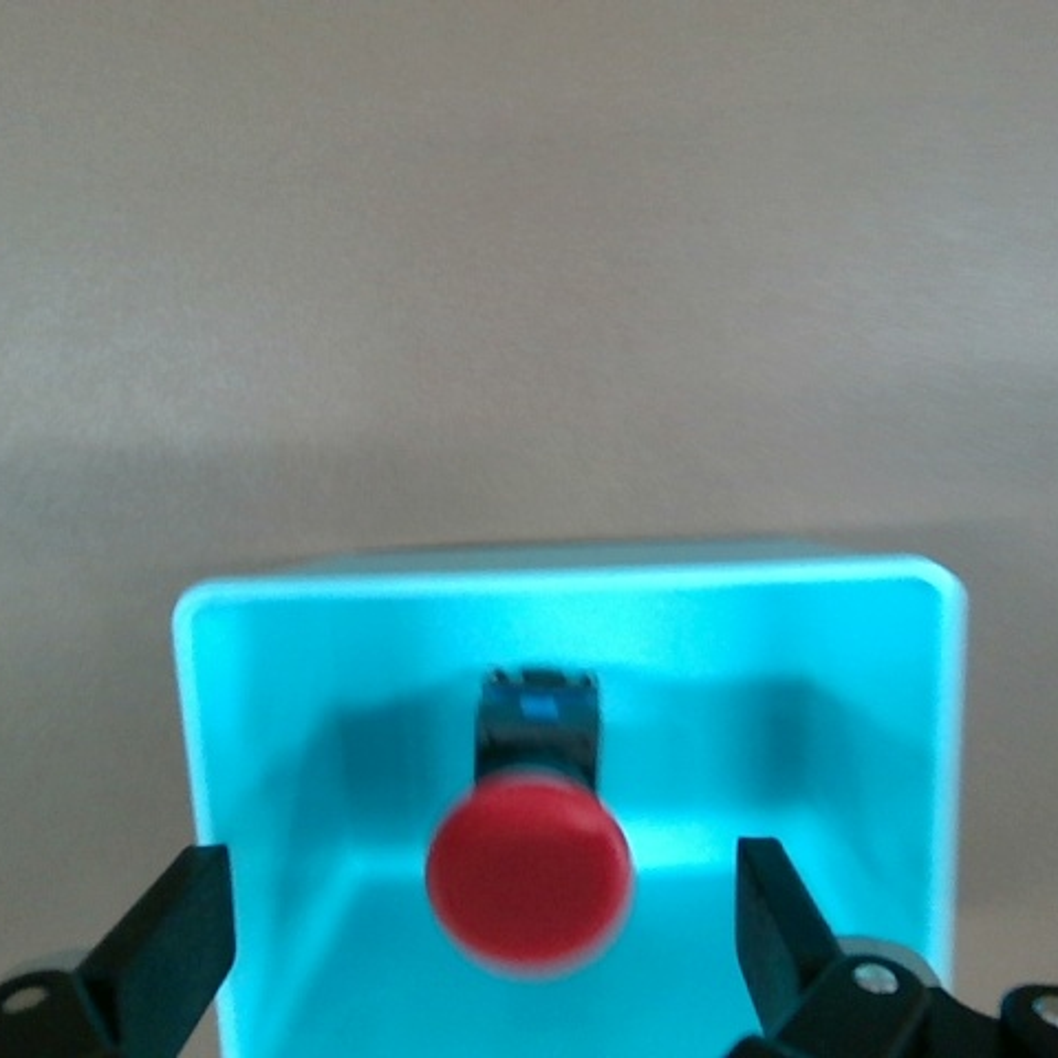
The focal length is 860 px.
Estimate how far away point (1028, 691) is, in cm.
22.7
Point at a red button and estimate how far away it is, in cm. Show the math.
Position in the image: (530, 880)
Edge pixels: (444, 821), (616, 821)
Span in pixels = 616 - 444 = 172 px
Real span: about 3.1 cm
Depth = focal length * real span / span in pixels = 860 * 3.1 / 172 = 15.5 cm
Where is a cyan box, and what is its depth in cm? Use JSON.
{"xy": [252, 730], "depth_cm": 18.2}
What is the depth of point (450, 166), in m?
0.209
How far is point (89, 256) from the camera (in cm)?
21.4
